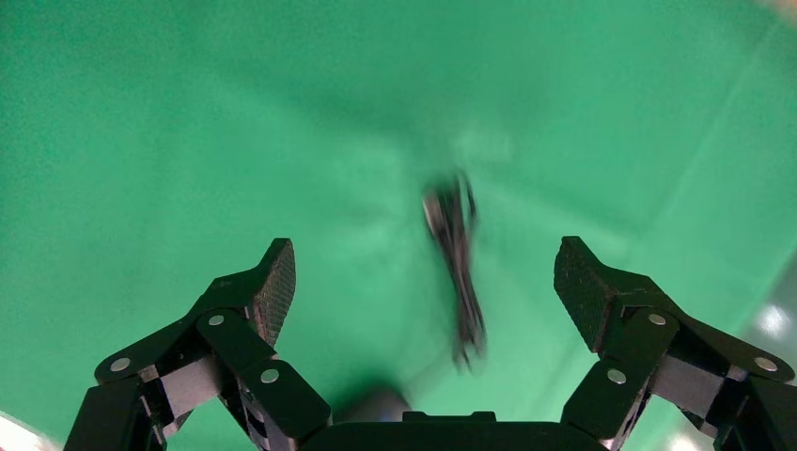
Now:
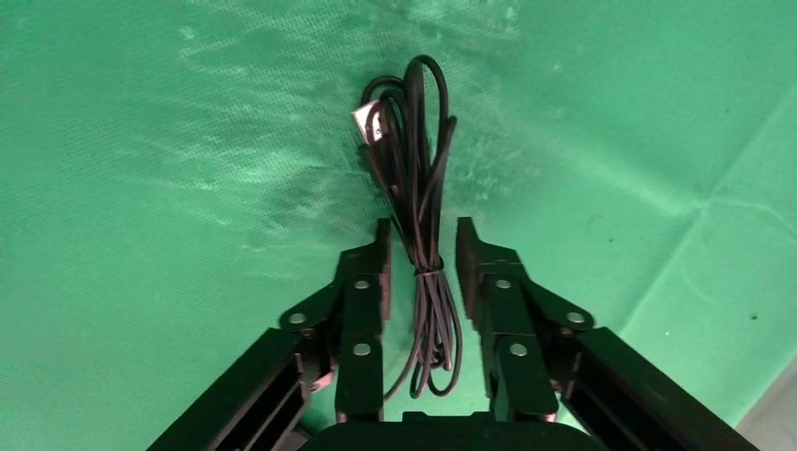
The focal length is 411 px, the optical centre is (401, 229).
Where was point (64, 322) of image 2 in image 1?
hidden
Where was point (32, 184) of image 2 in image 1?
hidden
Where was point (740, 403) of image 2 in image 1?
hidden
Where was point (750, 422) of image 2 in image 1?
hidden
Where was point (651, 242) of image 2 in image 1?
hidden
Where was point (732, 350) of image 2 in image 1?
hidden
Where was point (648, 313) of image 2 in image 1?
hidden
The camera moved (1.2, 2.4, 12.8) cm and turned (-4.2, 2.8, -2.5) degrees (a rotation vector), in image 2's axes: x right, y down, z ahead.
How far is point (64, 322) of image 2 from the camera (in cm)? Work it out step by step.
Match in image 1: hidden, so can't triangulate
Depth ≈ 15.7 cm
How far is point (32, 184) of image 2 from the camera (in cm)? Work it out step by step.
Match in image 1: hidden, so can't triangulate
Depth ≈ 13.7 cm
